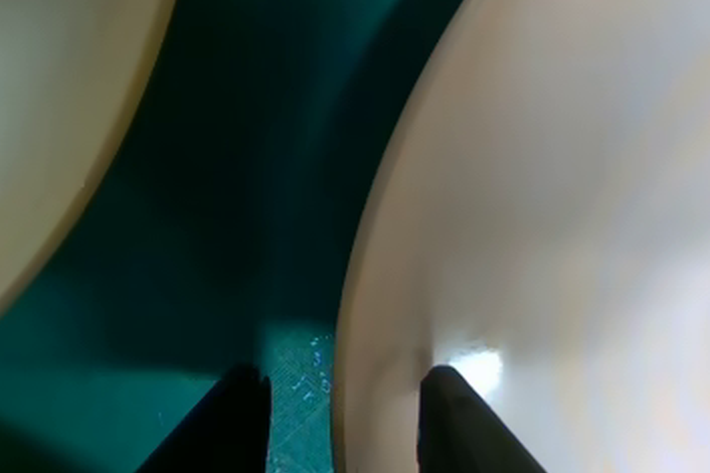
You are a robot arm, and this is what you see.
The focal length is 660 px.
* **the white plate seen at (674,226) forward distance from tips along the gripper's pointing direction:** 16 millimeters
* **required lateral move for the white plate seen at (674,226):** Right
